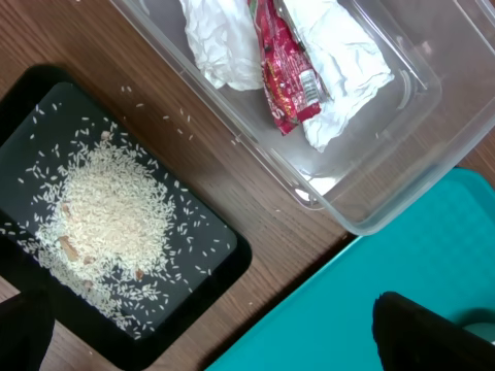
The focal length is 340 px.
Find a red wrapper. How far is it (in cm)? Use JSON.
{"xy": [293, 89], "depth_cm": 31.8}
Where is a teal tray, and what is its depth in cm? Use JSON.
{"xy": [454, 256], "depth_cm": 38.3}
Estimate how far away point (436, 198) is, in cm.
37.1
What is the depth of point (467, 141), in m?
0.25
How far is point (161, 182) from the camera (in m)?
0.35
